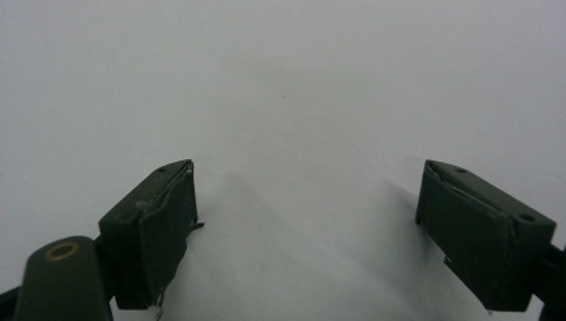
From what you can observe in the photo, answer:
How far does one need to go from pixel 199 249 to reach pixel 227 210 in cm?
1.7

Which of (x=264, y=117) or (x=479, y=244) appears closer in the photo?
(x=479, y=244)

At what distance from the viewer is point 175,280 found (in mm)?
97

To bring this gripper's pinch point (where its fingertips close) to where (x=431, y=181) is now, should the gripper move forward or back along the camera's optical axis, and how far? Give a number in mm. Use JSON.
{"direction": "back", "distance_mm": 30}

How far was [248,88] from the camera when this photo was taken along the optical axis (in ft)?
0.439

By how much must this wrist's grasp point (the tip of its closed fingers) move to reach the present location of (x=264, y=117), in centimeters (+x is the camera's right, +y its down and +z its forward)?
(-1.6, -2.5, 1.4)

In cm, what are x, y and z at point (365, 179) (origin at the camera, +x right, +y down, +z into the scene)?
(3.2, 0.8, 11.3)

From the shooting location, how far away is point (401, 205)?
10.9 centimetres

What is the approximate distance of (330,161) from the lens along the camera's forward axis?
11.7 cm

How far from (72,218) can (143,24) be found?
0.350 feet

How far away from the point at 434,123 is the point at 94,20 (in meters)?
0.182

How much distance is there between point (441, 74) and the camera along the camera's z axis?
13.8cm

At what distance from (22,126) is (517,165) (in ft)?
0.684

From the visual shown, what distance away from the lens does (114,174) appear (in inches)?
4.50

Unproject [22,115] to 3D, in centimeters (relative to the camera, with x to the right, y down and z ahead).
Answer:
(-11.5, -2.0, 12.7)

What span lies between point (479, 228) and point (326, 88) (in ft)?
0.287

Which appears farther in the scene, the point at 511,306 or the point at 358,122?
the point at 358,122

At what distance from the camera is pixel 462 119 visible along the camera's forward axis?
0.414 feet

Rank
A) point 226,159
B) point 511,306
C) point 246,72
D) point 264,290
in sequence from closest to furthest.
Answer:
point 511,306 → point 264,290 → point 226,159 → point 246,72

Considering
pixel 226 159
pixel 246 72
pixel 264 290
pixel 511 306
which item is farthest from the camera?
pixel 246 72

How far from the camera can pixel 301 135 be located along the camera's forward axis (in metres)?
0.122

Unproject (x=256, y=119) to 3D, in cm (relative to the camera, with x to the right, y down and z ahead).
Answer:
(-1.1, -1.7, 12.6)

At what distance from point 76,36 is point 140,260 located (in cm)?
14.6

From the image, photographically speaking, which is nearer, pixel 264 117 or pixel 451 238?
pixel 451 238

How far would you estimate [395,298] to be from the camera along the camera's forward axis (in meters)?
0.095

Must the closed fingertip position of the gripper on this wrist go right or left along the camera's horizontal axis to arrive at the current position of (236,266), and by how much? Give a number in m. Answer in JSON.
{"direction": "left", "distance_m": 0.024}

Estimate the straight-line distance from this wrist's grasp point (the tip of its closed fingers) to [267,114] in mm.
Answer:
34
